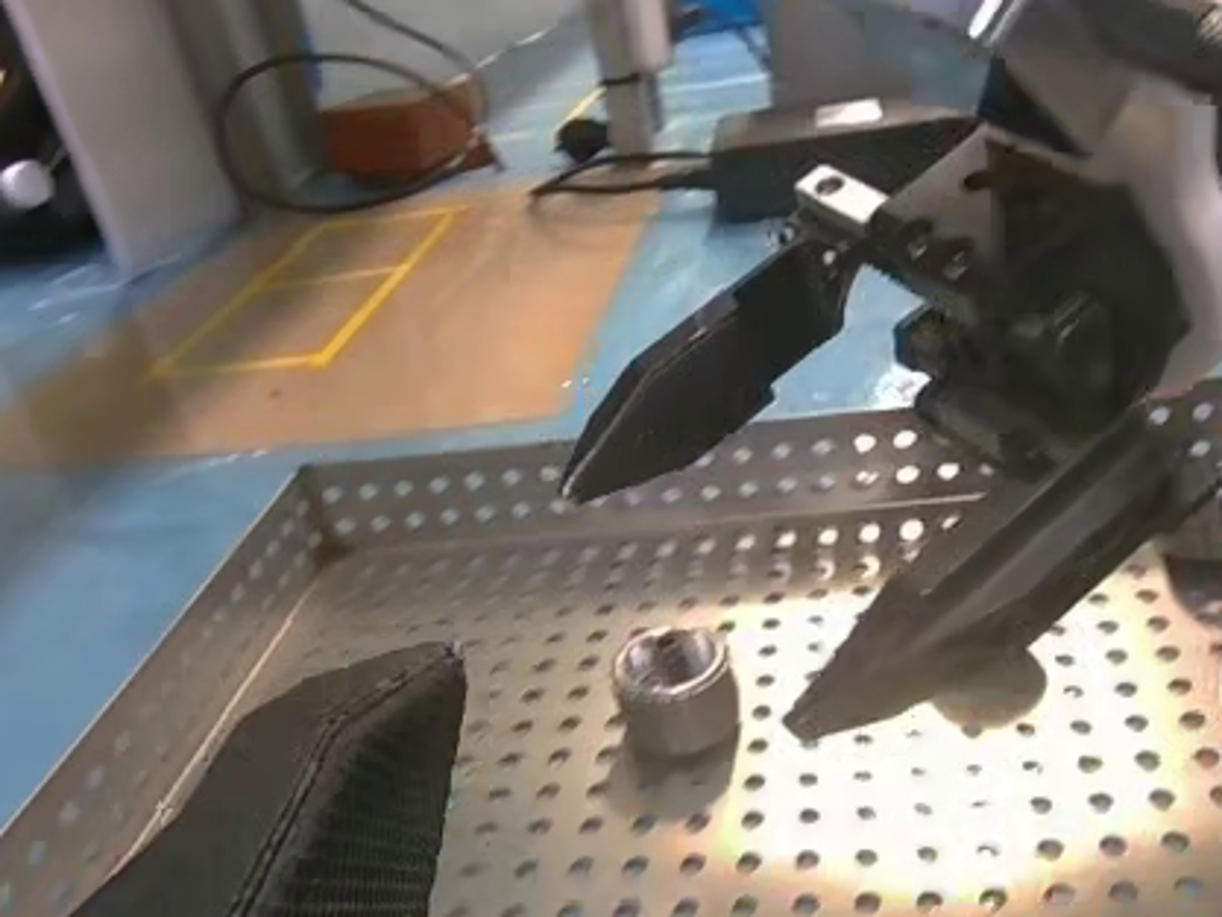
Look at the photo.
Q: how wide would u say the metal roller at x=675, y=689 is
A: roughly 3.2 cm
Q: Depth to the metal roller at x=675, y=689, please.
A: Maybe 31.5 cm.
